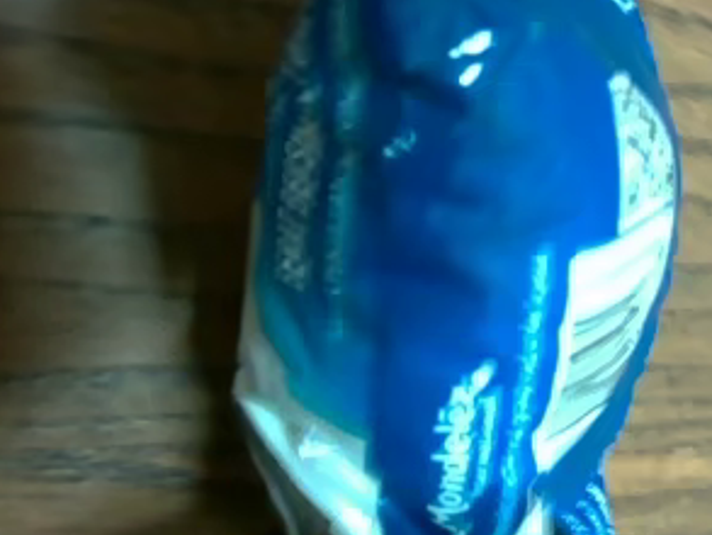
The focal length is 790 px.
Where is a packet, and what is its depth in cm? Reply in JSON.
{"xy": [465, 220], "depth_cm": 5.8}
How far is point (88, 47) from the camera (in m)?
0.075
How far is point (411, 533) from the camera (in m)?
0.064
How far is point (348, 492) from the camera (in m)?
0.064
